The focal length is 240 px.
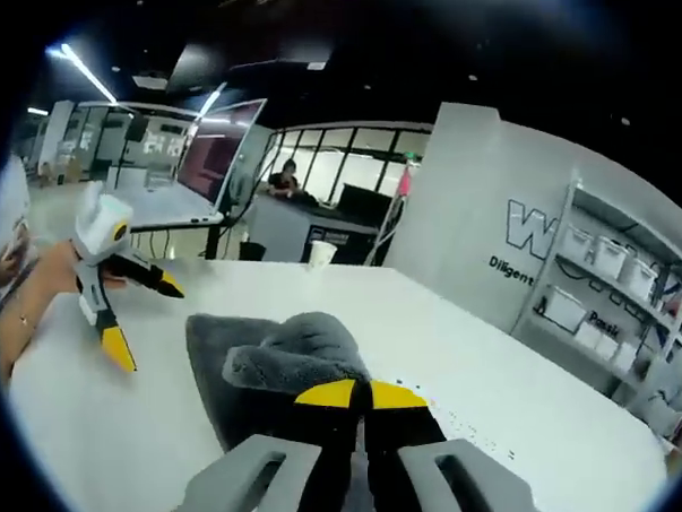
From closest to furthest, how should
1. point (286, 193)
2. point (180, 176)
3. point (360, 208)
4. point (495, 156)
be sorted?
point (180, 176), point (495, 156), point (286, 193), point (360, 208)

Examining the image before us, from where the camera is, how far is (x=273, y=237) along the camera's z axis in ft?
8.235

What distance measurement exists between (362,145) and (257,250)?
9.875ft

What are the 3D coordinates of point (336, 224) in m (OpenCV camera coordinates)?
(-0.045, -0.311, 2.344)

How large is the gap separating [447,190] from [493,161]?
656 millimetres

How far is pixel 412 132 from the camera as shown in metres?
3.359

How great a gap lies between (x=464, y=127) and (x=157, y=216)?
2.926 meters

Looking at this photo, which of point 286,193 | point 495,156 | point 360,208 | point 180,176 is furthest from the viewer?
point 360,208

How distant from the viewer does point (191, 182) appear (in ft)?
1.586

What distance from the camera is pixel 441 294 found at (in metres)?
2.467

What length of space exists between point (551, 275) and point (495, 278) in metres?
0.622

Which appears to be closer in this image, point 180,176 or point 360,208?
point 180,176

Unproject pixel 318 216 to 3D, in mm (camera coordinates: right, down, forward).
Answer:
(-207, -363, 2168)

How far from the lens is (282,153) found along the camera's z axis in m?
5.968

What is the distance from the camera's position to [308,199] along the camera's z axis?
105.46 inches

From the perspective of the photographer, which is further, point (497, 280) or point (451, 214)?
point (451, 214)

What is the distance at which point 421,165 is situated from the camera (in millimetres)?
2586

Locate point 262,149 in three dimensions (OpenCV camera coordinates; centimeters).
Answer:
(-224.5, -305.8, 612.5)

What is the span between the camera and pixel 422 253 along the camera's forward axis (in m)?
2.601

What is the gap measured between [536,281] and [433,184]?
1.549m

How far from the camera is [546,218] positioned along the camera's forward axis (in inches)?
67.00

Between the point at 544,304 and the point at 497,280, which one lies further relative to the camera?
the point at 497,280

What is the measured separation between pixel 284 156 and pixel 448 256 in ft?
16.771
